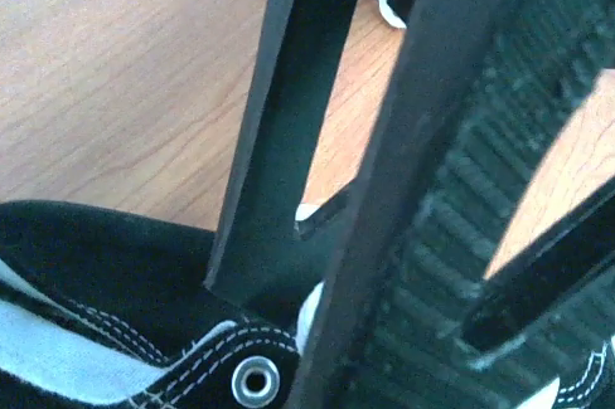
<question>Suppose the black canvas sneaker at 101,351 is slid to the left in the camera's view while the gripper stays still. Relative to the gripper, is the black canvas sneaker at 101,351 moving away from it or toward it?</question>
<answer>away from it</answer>
<question>Would the black canvas sneaker at 101,351 get closer to the centre if the camera's view shifted right?</question>
<answer>no</answer>
